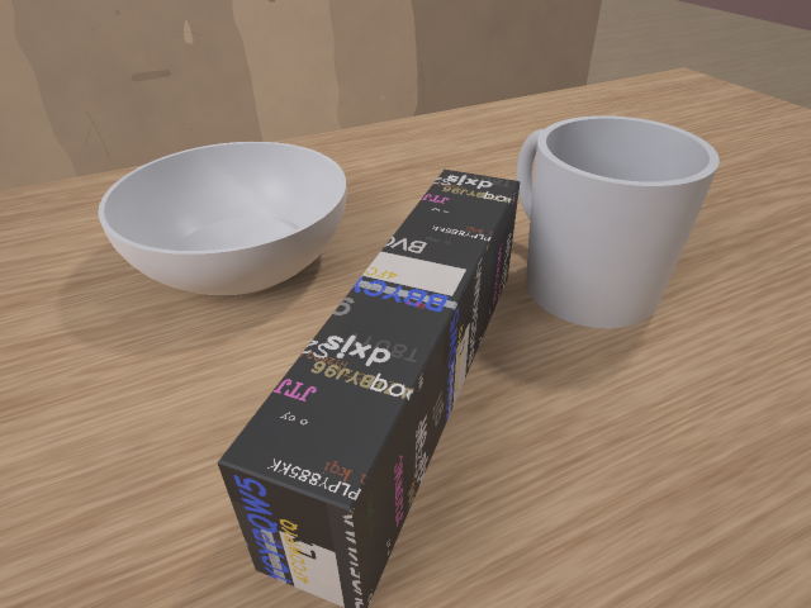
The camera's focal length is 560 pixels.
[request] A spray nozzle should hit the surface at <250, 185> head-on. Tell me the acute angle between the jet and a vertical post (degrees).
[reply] 56
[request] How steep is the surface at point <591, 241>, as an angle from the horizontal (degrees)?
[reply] 87
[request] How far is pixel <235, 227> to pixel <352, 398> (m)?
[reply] 0.243
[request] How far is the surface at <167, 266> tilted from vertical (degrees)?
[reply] 9
